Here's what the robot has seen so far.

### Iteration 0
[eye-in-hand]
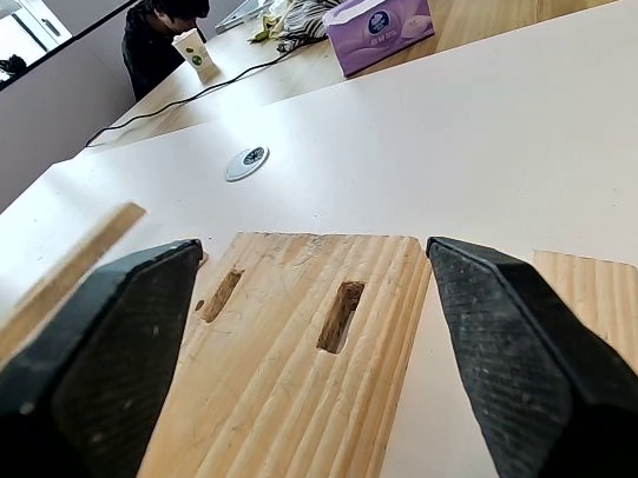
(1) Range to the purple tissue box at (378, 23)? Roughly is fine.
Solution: ~0.43 meters.
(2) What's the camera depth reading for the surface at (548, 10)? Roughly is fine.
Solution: ~0.36 meters.

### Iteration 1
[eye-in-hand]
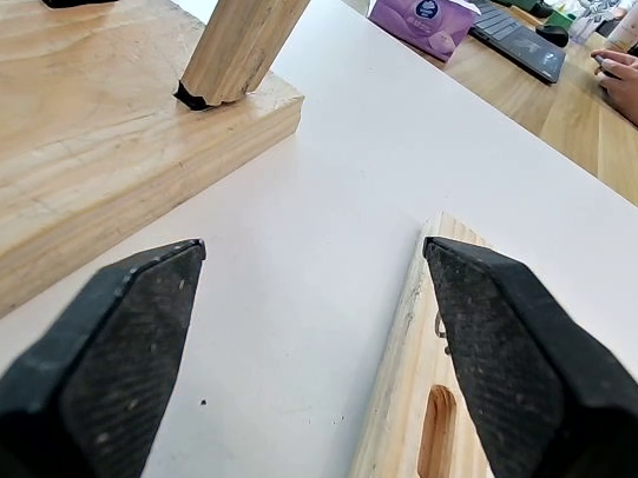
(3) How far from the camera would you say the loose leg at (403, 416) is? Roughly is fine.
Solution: ~0.12 meters.
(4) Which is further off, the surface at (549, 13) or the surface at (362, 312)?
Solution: The surface at (549, 13).
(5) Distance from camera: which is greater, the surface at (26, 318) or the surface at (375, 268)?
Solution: The surface at (375, 268).
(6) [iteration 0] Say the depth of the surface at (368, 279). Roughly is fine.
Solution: ~0.18 meters.

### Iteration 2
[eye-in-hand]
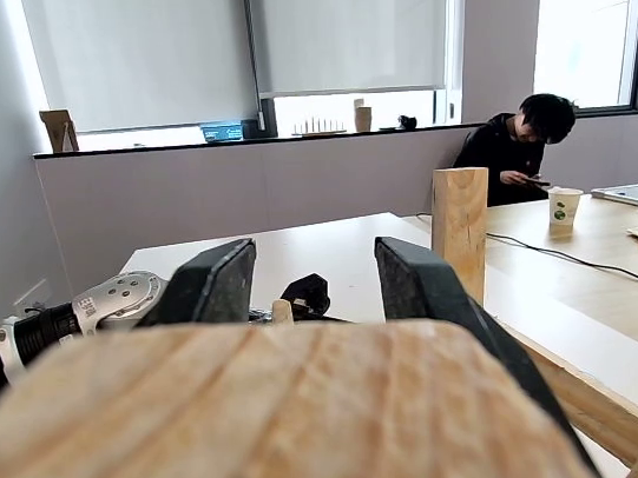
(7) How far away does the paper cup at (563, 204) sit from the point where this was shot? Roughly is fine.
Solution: ~0.92 meters.

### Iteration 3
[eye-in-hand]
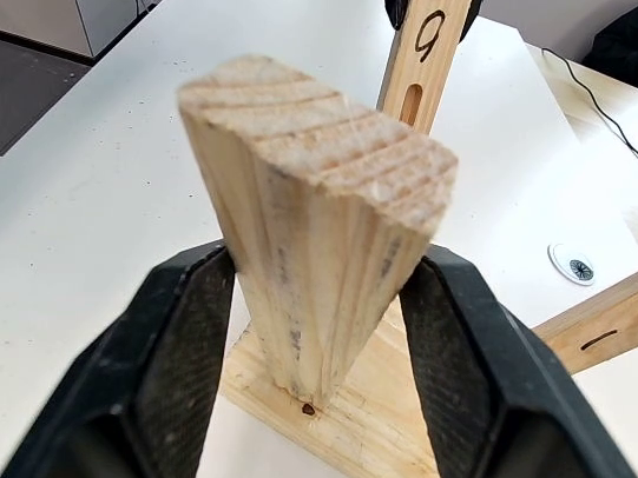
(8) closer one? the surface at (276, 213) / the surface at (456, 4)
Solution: The surface at (276, 213).
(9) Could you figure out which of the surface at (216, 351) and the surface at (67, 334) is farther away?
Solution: The surface at (67, 334).
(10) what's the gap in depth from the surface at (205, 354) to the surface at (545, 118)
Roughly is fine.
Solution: ~0.53 meters.
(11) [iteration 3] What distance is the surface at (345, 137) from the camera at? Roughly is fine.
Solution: ~0.07 meters.
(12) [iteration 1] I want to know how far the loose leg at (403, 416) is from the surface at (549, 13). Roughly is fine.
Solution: ~1.46 meters.
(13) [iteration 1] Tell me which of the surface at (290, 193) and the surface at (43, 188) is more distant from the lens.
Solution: The surface at (290, 193).
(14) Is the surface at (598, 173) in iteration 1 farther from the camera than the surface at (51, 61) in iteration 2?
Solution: No.
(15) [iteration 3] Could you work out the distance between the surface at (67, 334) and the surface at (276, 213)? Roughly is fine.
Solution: ~0.23 meters.
